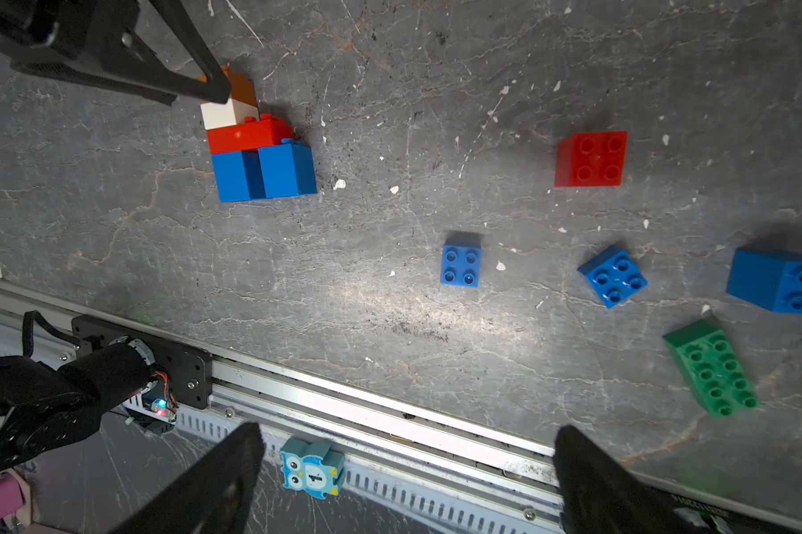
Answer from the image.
(1) Is the long green brick inside 0.55m of the manipulator's finger tips? Answer yes or no.
Solution: yes
(2) Is the red square inside 0.08m of the manipulator's finger tips? Answer yes or no.
Solution: no
